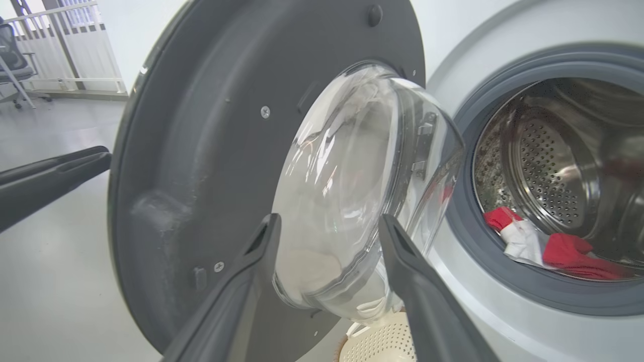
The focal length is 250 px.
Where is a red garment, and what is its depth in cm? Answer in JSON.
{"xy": [499, 217], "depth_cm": 43.1}
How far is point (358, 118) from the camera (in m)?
0.20
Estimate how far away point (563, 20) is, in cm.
24.3
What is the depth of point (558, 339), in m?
0.32
